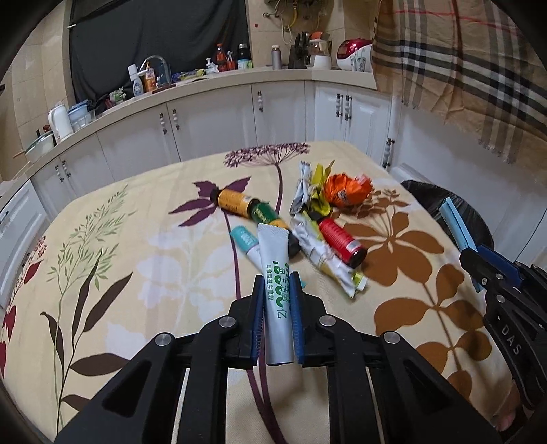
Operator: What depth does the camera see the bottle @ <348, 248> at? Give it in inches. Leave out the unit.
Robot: 6.8
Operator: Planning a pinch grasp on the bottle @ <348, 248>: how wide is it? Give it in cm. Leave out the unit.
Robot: 2.0
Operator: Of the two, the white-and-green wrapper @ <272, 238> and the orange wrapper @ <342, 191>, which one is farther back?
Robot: orange wrapper
